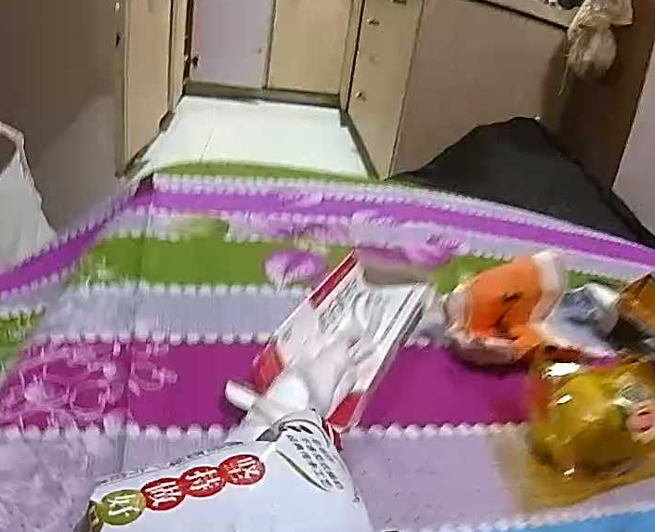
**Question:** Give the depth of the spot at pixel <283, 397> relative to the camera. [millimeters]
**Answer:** 222

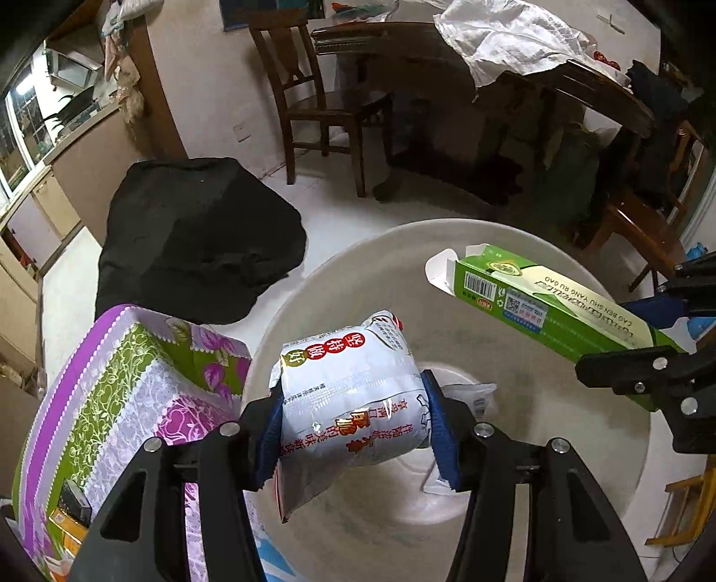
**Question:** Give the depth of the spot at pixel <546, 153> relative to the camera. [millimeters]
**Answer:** 956

